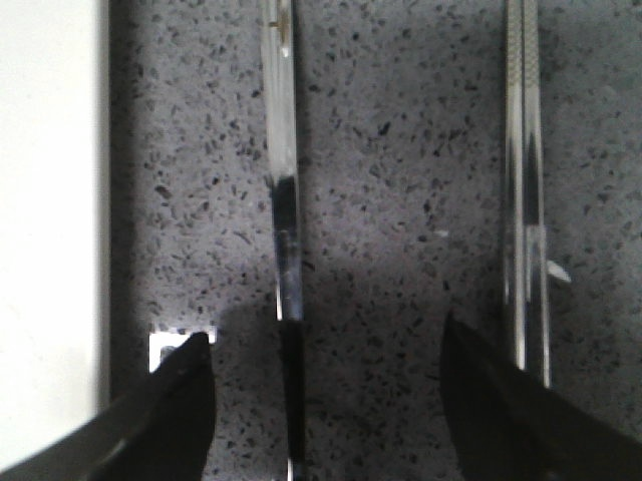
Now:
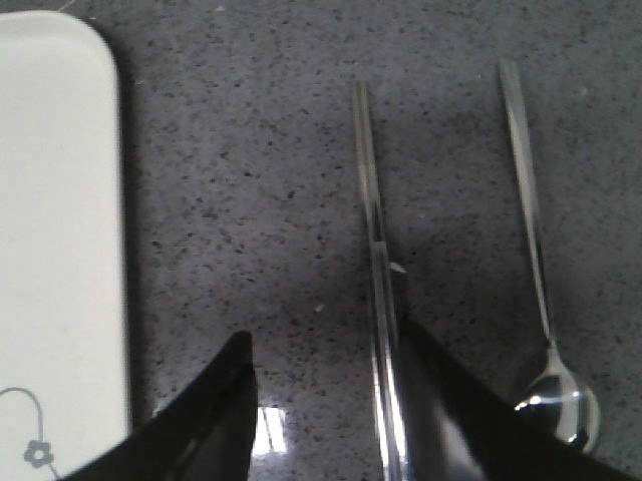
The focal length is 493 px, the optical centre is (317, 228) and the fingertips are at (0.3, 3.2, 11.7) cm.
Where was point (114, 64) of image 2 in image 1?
out of view
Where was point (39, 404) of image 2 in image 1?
out of view
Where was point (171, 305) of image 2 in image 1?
[180, 290]
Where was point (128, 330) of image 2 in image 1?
[109, 309]
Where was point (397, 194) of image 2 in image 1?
[571, 145]
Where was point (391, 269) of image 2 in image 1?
[548, 273]
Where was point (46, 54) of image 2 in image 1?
out of view
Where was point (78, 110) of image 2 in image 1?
out of view
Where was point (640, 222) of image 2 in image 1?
out of view
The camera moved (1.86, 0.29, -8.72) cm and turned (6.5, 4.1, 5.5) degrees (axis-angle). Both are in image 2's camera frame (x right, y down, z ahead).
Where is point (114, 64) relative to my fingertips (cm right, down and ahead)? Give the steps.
Same point in image 1: out of view, so can't triangulate
Estimated depth ≈ 21.6 cm
Right of the camera = (x - centre x) · depth / focal length = (114 - 317) · 21.6 / 493 = -8.9 cm
Down from the camera = (y - centre y) · depth / focal length = (64 - 228) · 21.6 / 493 = -7.2 cm
Offset = (right, down, depth) - fingertips = (-8.9, -7.2, 21.6) - (0.3, 3.2, 11.7) = (-9.2, -10.4, 9.9) cm
Would the fingertips close on that exact spot? no
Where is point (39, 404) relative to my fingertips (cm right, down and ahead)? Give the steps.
Same point in image 1: out of view, so can't triangulate
Estimated depth ≈ 20.6 cm
Right of the camera = (x - centre x) · depth / focal length = (39 - 317) · 20.6 / 493 = -11.6 cm
Down from the camera = (y - centre y) · depth / focal length = (404 - 228) · 20.6 / 493 = 7.4 cm
Offset = (right, down, depth) - fingertips = (-11.6, 7.4, 20.6) - (0.3, 3.2, 11.7) = (-11.9, 4.2, 8.9) cm
Would the fingertips close on that exact spot? no
